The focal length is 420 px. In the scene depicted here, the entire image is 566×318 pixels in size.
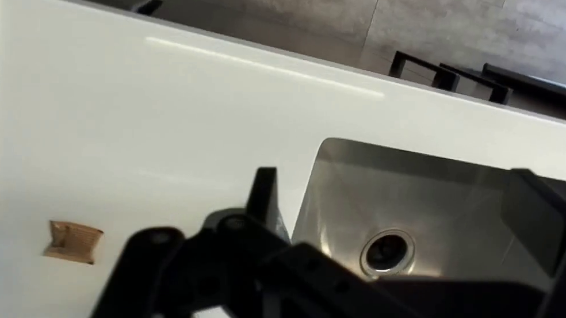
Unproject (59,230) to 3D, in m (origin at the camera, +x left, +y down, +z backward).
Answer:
(0.261, 0.083, -0.516)

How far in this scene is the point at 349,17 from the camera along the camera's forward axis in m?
1.36

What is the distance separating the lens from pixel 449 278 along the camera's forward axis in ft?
3.04

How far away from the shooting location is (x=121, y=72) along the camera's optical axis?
45.7cm

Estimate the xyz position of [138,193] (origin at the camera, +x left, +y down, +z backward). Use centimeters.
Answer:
(17.1, 4.1, -51.5)

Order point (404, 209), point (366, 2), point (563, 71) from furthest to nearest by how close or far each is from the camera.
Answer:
point (563, 71)
point (366, 2)
point (404, 209)

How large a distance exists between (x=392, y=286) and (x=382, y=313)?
2.2 centimetres

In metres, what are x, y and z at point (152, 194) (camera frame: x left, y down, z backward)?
(0.155, 0.042, -0.517)

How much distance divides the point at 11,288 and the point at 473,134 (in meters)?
0.62

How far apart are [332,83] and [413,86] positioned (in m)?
0.11

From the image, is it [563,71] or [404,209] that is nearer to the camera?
[404,209]

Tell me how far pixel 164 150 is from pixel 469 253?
2.343 feet

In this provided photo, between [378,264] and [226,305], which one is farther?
[378,264]

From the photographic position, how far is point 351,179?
765 millimetres

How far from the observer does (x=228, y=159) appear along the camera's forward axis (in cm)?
51.7

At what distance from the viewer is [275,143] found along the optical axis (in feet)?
1.70

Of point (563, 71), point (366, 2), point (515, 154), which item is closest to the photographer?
point (515, 154)

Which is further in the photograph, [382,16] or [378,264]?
[382,16]

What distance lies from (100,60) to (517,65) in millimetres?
1532

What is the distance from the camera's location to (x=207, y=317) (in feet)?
1.99

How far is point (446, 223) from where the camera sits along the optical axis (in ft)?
2.81

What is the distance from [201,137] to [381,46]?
1.07m

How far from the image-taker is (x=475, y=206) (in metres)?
0.85
